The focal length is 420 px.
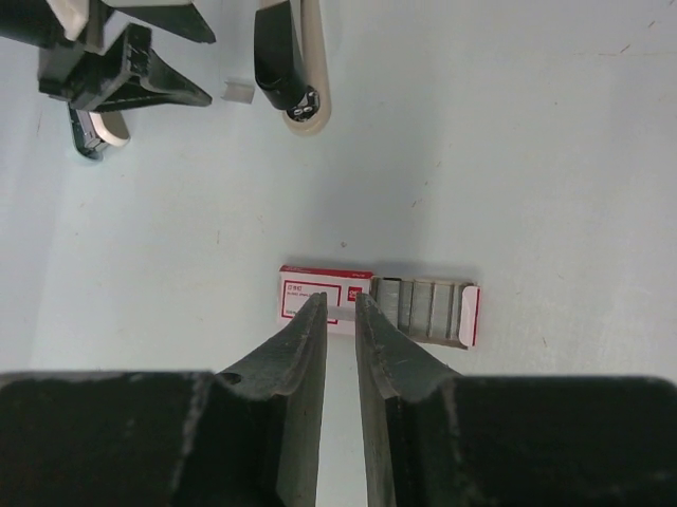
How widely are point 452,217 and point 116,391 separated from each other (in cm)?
25.6

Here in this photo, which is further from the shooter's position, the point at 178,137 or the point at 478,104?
the point at 178,137

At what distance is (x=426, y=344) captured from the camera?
10.59 inches

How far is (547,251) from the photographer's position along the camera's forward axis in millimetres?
252

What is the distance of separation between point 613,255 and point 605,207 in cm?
2.9

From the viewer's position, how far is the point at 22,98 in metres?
0.405

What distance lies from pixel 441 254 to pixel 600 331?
0.336ft

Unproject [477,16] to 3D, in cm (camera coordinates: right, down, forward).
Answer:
(9.0, -16.1, 27.4)

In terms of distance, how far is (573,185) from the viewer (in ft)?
0.819

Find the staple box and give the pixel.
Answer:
(307,285)

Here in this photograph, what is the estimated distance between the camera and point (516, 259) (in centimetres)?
25.7

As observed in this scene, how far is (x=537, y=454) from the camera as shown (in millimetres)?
31

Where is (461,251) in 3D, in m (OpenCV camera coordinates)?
(0.076, -0.003, 0.267)

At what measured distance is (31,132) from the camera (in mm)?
398

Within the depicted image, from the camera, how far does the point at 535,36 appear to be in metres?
0.262

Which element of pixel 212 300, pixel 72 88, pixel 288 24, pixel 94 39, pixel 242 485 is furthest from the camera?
pixel 212 300

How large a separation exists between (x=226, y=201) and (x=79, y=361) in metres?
0.200

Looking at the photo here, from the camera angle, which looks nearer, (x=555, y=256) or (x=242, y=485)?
(x=242, y=485)
